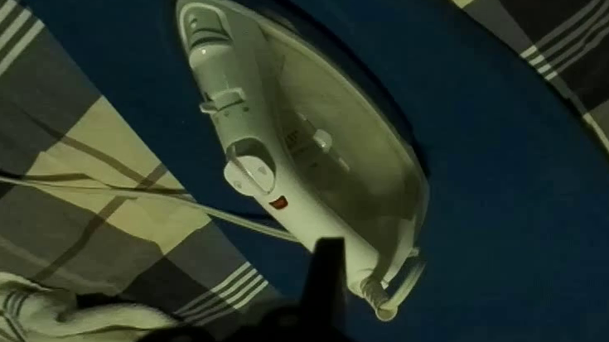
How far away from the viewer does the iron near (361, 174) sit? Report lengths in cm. Depth: 45.9 cm.
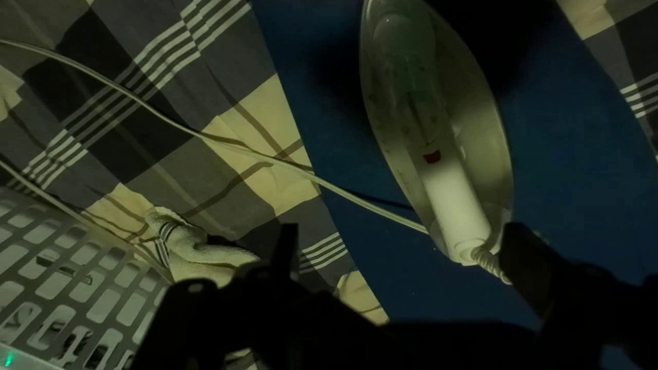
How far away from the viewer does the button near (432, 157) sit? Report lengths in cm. Depth: 25.9 cm.
